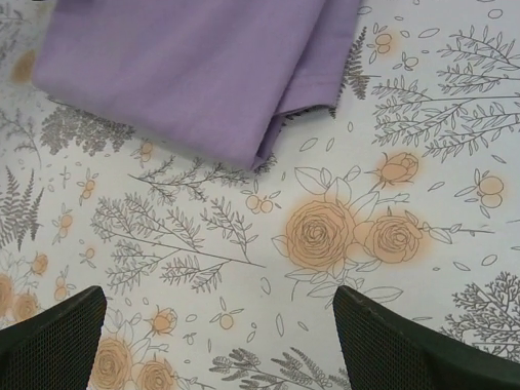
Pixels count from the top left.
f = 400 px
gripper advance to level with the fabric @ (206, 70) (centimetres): 18.6
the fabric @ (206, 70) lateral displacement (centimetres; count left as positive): 1.0
